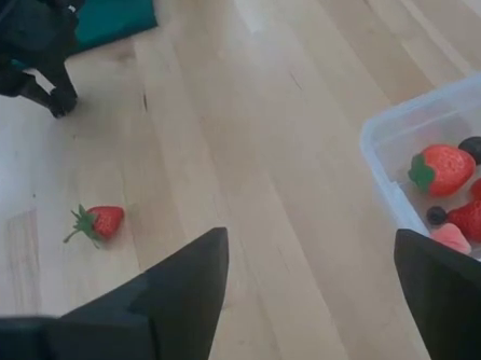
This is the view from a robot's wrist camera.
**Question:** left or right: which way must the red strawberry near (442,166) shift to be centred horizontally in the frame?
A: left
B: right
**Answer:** A

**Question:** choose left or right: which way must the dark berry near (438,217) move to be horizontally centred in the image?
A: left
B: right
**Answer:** A

